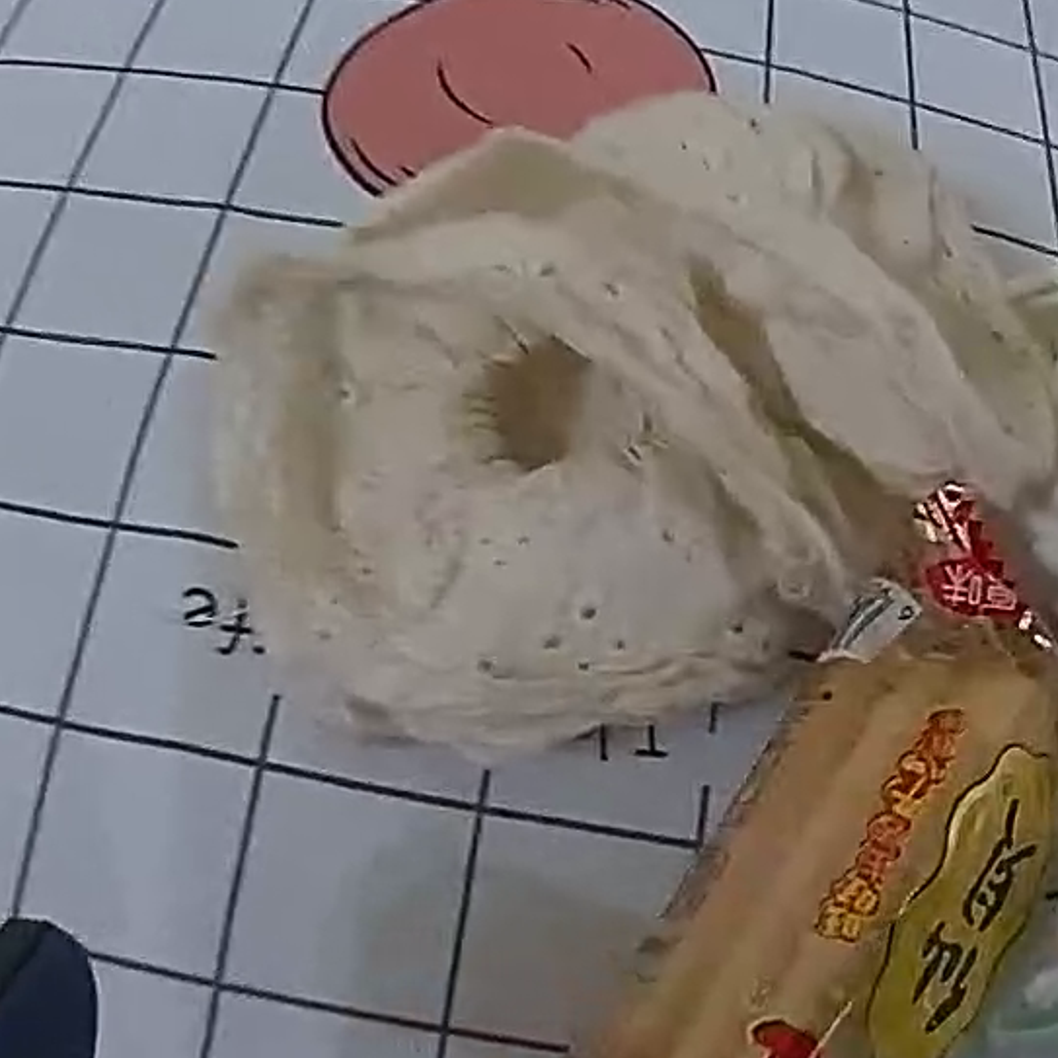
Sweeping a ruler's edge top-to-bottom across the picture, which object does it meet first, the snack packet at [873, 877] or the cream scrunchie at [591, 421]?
the cream scrunchie
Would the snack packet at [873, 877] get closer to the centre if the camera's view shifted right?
yes
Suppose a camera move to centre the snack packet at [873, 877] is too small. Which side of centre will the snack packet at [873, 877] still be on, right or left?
right
